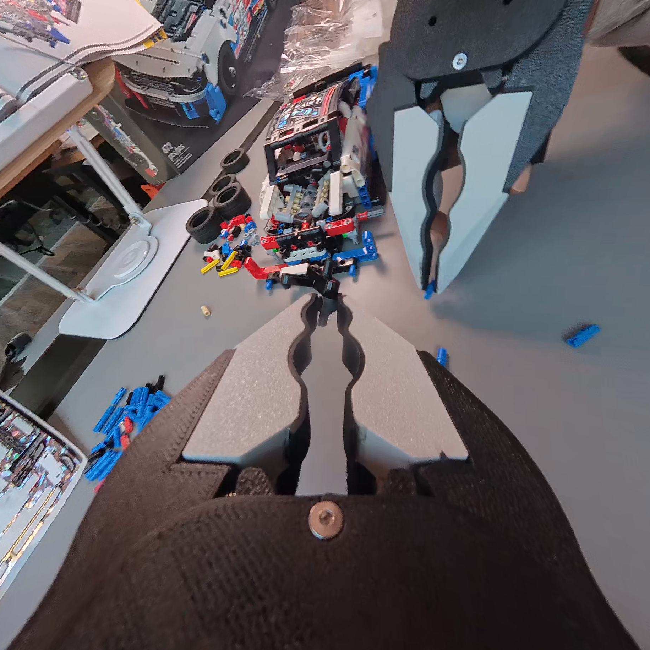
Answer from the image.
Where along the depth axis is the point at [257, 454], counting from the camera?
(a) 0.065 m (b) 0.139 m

(a)

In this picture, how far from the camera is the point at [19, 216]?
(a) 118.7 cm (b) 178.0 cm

(a)

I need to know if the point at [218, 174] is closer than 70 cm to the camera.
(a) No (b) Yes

(b)

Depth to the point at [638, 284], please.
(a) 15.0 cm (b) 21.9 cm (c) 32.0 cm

(a)

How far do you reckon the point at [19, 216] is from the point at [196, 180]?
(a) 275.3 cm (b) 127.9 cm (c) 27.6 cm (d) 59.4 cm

(b)

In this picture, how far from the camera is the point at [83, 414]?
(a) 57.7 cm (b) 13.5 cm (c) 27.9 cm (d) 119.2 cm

(c)

